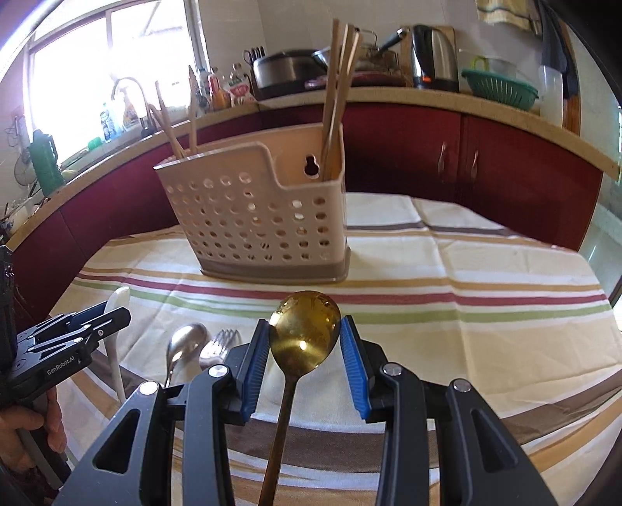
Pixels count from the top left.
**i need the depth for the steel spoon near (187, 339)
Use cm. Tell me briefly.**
Depth: 20.2 cm.

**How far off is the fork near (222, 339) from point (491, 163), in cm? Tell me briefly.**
Best guess: 59.5 cm.

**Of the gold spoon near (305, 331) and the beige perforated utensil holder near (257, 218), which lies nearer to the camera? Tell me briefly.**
the gold spoon

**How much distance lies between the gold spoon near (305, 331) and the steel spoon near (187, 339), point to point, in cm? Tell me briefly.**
It comes to 14.6 cm.

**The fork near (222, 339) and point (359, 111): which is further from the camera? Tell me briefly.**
Probably point (359, 111).

